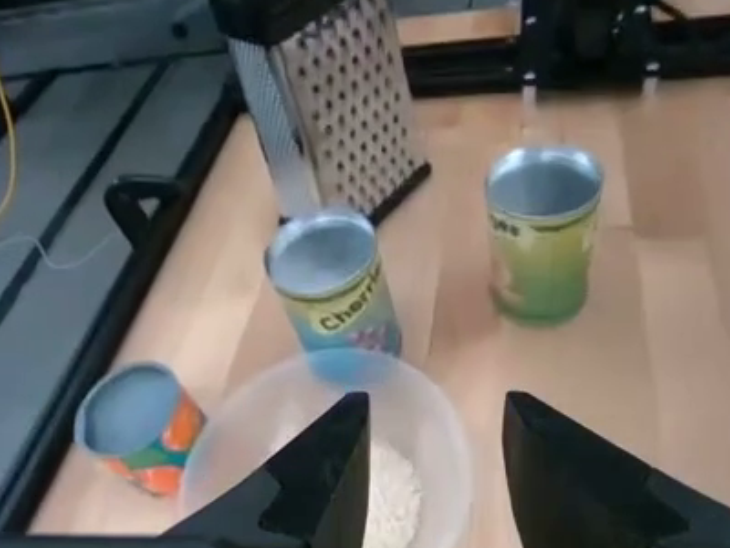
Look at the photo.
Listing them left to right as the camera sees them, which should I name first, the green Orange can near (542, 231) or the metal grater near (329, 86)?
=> The metal grater
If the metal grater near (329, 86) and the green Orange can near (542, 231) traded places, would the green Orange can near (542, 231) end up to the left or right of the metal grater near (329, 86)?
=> Left
